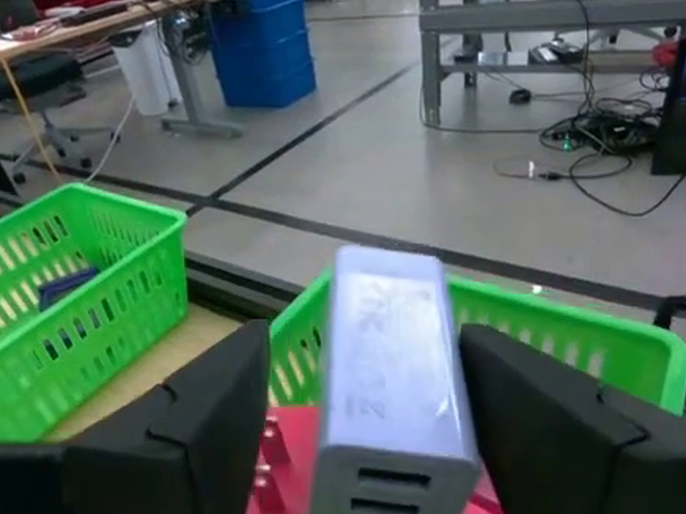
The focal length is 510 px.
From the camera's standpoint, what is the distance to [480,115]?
2.58m

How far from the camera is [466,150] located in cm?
228.7

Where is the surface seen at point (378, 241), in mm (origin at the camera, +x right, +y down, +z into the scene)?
(119, -55, 1787)

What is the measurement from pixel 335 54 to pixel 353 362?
13.779 ft

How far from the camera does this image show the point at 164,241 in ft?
0.77

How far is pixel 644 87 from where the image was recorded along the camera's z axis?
7.987ft

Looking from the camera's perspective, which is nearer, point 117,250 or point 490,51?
point 117,250

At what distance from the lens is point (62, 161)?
2875 mm

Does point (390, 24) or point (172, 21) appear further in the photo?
point (390, 24)

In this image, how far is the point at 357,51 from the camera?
395.2 cm

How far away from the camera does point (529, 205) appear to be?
1859 mm

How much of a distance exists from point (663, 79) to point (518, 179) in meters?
0.99

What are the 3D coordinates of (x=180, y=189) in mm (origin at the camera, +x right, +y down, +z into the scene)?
(-776, -321, 2365)

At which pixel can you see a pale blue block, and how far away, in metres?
(389, 367), 0.087 metres

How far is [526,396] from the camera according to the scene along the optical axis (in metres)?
0.08

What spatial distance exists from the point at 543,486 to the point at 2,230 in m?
0.29

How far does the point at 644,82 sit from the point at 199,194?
7.086 ft

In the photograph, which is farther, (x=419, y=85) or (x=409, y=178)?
(x=419, y=85)
